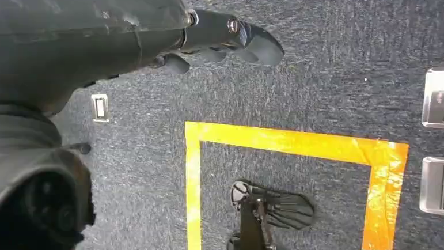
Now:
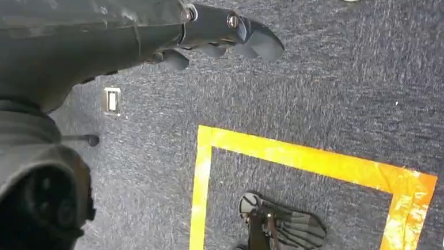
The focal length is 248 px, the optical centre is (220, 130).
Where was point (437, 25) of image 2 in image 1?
[394, 2]
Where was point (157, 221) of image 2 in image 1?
[154, 221]
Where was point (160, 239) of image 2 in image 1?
[159, 239]
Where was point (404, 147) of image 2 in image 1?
[376, 120]
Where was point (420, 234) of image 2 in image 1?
[399, 201]
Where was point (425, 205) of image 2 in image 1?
[401, 173]
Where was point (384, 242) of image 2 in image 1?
[368, 213]
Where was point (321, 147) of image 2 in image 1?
[302, 129]
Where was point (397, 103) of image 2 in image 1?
[366, 79]
